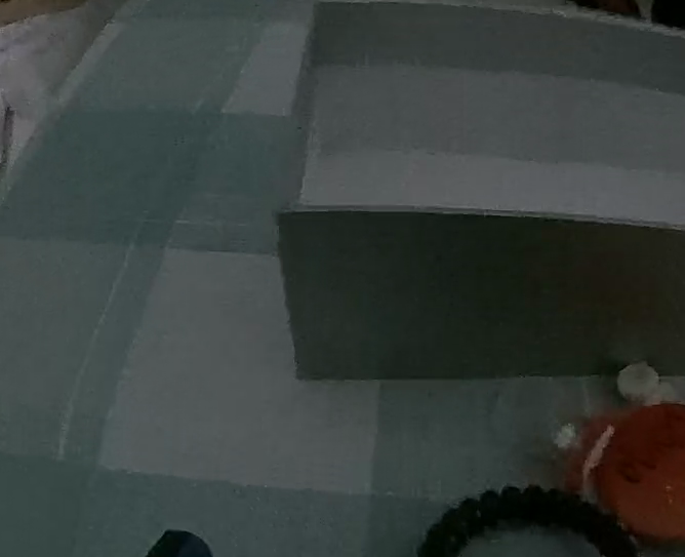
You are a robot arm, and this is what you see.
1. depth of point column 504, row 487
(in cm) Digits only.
14.0
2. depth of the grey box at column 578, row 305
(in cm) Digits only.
14.1
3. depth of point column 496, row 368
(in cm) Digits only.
16.4
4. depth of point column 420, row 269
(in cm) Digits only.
13.4
